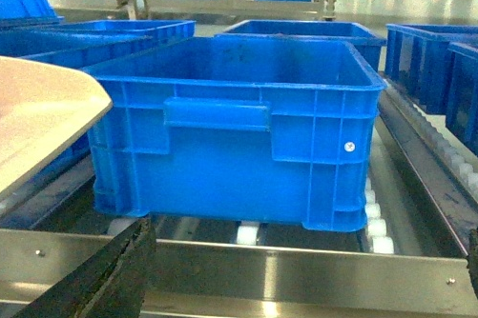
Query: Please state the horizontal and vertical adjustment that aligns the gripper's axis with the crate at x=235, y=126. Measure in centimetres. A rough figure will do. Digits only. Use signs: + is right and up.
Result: (-5, -9)
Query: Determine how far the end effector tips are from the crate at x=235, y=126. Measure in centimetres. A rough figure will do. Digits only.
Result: 27
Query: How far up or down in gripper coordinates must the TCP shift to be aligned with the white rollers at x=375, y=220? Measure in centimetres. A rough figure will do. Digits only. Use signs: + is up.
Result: -23
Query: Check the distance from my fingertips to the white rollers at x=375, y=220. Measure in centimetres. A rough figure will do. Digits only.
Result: 37
